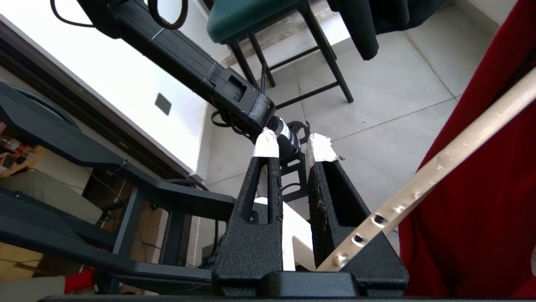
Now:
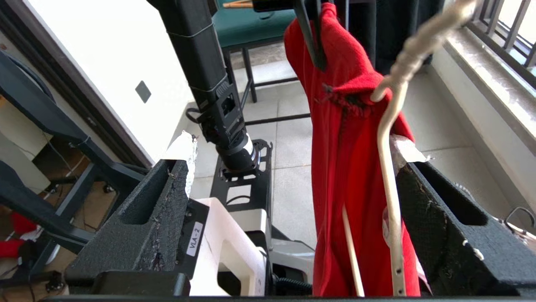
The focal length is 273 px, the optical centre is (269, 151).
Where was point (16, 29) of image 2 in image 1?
[35, 74]
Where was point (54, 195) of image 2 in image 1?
[109, 222]
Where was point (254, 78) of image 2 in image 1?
[267, 61]
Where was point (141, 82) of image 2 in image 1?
[159, 94]
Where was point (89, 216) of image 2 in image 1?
[144, 234]
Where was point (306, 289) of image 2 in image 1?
hidden
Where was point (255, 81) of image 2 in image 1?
[269, 64]
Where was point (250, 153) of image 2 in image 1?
[289, 138]
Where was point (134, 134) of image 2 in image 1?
[166, 147]
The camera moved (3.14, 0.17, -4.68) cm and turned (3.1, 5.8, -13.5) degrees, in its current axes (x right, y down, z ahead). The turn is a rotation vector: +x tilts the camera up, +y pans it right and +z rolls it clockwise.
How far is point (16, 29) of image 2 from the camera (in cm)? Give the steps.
In image 1: (35, 74)
Lens distortion: small
With the camera's turn undone = (35, 74) rotated by (-3.1, -5.8, 13.5) degrees = (14, 24)
Disparity in y = 24 - 29 = -5 px, too small to triangulate
Estimated depth ≈ 92.3 cm
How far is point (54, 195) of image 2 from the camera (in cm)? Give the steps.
In image 1: (109, 222)
Lens distortion: small
With the camera's turn undone = (109, 222) rotated by (-3.1, -5.8, 13.5) degrees = (52, 197)
Disparity in x = 52 - 54 = -2 px, too small to triangulate
Estimated depth ≈ 138.0 cm
